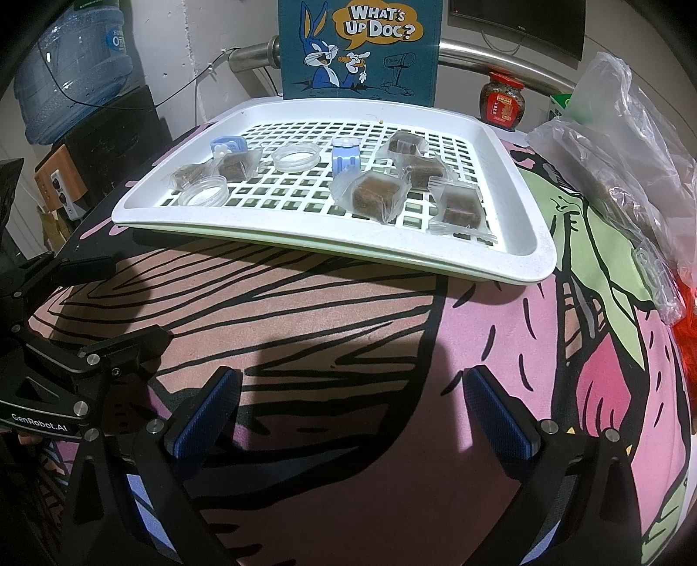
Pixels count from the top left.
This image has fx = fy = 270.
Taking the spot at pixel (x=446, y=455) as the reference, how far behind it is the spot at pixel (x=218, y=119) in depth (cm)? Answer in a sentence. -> Depth difference is 29.7 centimeters.
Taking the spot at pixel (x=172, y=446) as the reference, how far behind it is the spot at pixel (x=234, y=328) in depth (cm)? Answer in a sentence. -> Depth difference is 7.6 centimeters.
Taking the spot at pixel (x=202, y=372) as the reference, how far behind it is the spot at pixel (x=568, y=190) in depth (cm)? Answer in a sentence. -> Depth difference is 11.4 centimeters.
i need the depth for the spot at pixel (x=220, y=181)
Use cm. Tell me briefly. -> Roughly 18.0 centimeters from the viewpoint.
